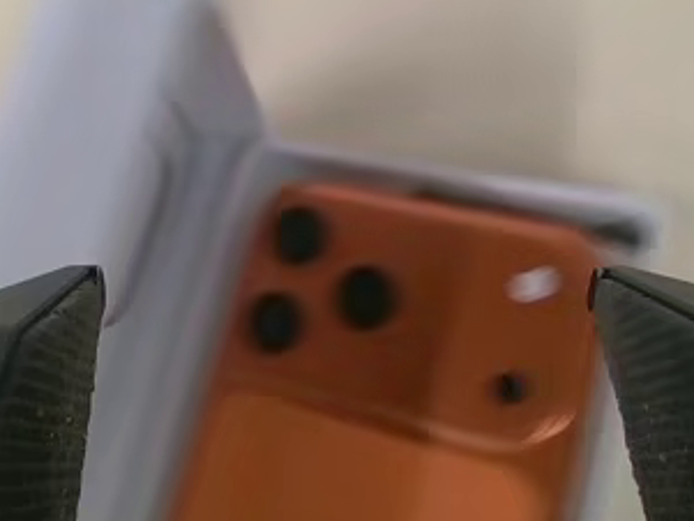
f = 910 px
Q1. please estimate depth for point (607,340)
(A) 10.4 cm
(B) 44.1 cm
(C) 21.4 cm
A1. A

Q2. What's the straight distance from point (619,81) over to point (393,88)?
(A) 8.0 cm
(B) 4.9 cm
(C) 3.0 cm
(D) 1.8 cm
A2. B

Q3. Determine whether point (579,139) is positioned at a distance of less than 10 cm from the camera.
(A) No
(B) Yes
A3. A

